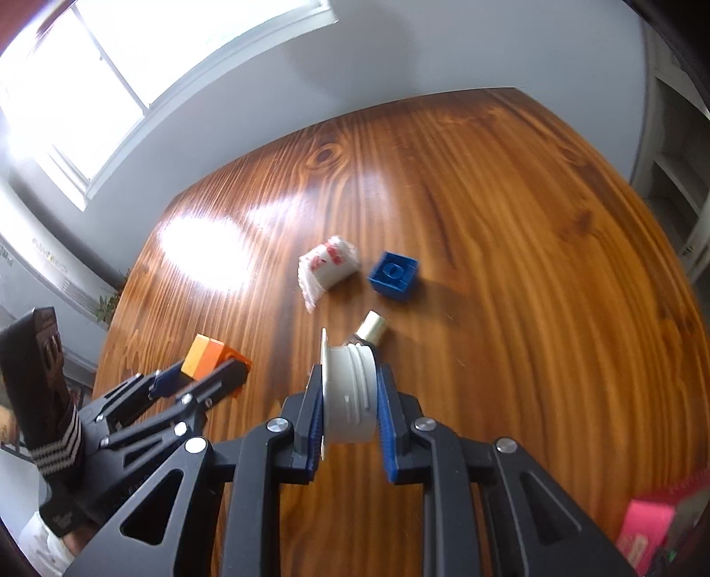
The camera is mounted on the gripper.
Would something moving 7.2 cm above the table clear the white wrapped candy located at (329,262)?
yes
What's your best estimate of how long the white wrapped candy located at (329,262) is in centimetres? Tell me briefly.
Looks like 6.2 cm.
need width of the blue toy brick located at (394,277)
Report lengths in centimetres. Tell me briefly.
3.7 cm
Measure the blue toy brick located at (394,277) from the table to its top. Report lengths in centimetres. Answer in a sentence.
It's 2.3 cm tall.
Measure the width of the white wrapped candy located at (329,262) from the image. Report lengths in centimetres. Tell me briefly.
Around 3.8 cm, I'd say.
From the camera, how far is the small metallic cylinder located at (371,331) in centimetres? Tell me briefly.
20.7 cm or so.
